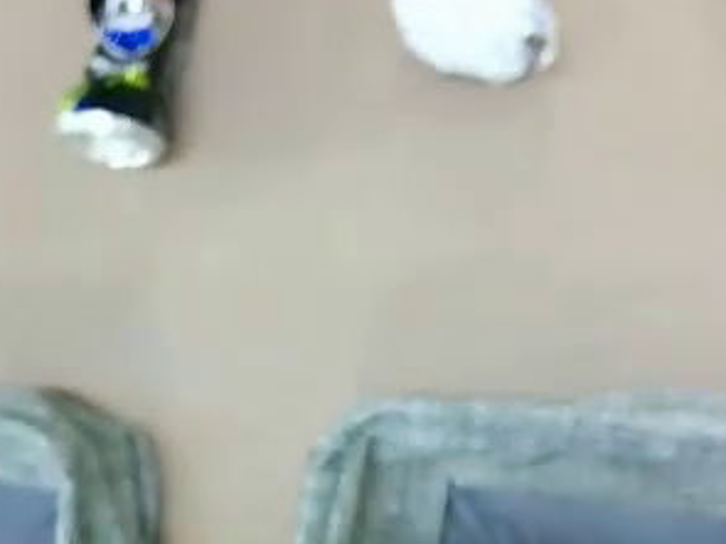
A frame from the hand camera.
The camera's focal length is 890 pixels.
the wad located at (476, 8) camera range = 36.7 centimeters
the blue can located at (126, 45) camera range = 38.1 centimeters
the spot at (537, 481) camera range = 34.1 centimeters
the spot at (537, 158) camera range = 37.5 centimeters
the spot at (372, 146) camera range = 39.3 centimeters
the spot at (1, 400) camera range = 38.9 centimeters
